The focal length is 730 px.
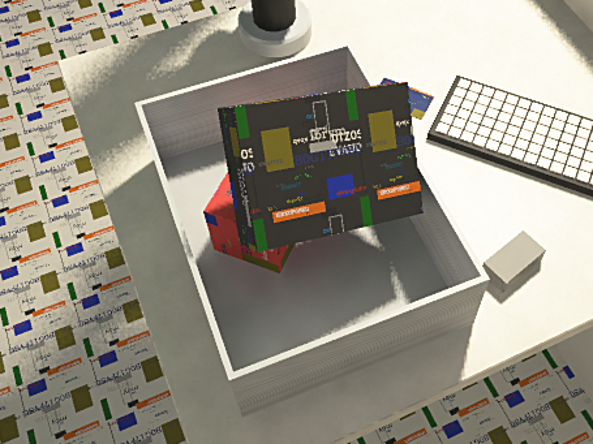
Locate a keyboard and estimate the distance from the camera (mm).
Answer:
(562, 147), 1015 mm

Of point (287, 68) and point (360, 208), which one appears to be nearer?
point (360, 208)

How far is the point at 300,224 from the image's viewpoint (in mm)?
813

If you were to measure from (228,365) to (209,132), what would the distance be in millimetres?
396

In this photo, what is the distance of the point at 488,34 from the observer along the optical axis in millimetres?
1165

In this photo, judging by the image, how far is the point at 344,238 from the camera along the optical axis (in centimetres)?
97.0

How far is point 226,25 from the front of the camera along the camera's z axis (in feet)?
3.940

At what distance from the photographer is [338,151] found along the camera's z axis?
819 millimetres

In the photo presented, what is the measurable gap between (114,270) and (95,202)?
221 millimetres

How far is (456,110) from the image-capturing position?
3.481 ft

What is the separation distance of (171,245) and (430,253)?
0.340 m

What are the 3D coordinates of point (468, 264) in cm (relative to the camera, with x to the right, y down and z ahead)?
(19.7, 4.9, 82.6)

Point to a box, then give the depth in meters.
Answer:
(321,164), 0.814 meters

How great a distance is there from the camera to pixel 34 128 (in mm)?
2160

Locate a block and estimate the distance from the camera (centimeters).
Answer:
(514, 261), 91.2 centimeters

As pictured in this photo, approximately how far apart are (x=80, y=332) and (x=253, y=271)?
0.994 meters

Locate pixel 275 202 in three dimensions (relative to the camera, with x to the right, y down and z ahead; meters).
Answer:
(-0.022, -0.021, 0.800)

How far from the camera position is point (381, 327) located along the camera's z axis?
792 mm
